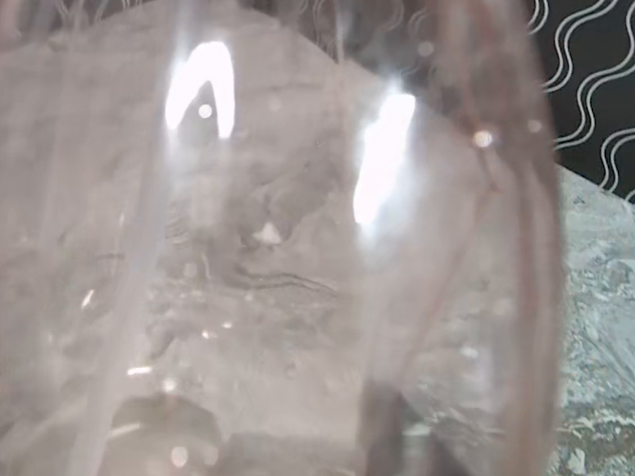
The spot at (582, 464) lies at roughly 37.7 centimeters from the camera.
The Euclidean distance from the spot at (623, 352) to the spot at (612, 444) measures 7.5 centimeters.
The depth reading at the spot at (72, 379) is 17.9 centimeters.
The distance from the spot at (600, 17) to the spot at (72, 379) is 54.3 centimeters.
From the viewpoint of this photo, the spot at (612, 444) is 39.4 centimeters away.
